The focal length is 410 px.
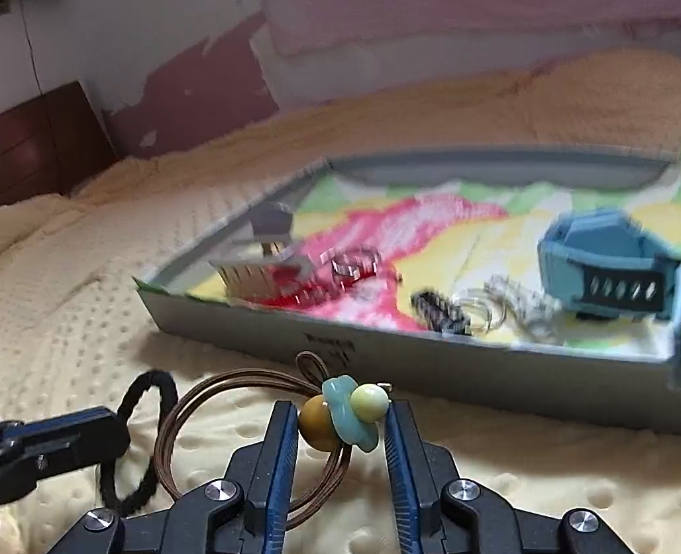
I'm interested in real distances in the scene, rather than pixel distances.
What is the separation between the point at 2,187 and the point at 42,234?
74.3cm

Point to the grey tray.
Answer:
(531,372)

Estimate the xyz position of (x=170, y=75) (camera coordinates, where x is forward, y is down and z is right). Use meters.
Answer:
(1.277, -0.751, -0.616)

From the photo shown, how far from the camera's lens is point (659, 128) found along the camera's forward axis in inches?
14.19

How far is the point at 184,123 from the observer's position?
1.380 metres

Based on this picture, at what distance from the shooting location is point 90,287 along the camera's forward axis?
378 mm

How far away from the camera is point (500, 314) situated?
0.180 m

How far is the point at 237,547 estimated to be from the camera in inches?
2.38

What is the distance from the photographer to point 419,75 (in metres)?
0.979

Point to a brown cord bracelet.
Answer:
(226, 412)

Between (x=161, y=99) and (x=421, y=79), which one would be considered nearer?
(x=421, y=79)

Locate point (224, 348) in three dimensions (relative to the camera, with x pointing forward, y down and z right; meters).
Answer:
(0.213, 0.038, -0.063)

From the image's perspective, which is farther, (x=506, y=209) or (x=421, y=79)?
(x=421, y=79)

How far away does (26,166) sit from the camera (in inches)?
45.58

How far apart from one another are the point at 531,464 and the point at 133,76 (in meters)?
1.735

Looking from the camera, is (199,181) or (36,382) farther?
(199,181)

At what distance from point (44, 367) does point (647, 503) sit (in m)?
0.376

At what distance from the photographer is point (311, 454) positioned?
0.440ft

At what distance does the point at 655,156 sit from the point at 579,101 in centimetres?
41.3
